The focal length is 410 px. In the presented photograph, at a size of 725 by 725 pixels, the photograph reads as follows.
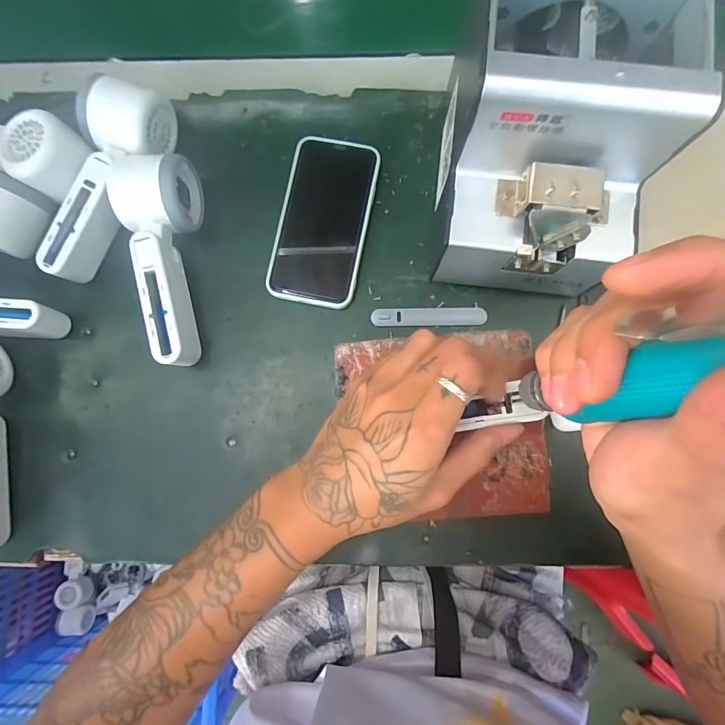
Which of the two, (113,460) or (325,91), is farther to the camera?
(325,91)

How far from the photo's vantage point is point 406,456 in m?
0.214

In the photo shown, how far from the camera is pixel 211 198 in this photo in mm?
353

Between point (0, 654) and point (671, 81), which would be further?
point (0, 654)

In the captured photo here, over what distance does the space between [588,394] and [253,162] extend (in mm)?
332

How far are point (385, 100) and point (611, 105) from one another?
0.208 m

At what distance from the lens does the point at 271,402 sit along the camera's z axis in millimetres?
335

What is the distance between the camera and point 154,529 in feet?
1.050

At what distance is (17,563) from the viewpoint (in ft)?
1.016

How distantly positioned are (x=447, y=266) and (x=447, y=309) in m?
0.046

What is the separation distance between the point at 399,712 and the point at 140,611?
0.203 meters

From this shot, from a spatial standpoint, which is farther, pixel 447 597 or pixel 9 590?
pixel 9 590

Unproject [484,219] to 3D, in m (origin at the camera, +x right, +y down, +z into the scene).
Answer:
(0.081, -0.095, 0.269)

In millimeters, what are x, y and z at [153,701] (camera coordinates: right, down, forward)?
(-122, 198, 237)

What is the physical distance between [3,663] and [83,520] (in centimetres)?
78.3

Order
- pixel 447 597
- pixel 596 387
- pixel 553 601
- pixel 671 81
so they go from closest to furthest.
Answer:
pixel 596 387 < pixel 671 81 < pixel 447 597 < pixel 553 601

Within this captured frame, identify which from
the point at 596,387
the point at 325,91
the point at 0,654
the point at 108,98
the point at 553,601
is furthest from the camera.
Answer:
the point at 0,654

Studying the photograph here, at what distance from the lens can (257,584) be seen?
0.781 ft

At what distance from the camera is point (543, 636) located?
42.8cm

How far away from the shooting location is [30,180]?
0.305 metres

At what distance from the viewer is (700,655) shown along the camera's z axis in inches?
8.47

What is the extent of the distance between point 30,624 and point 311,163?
104.8cm

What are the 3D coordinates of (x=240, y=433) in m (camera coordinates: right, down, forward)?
(-0.099, 0.057, 0.329)
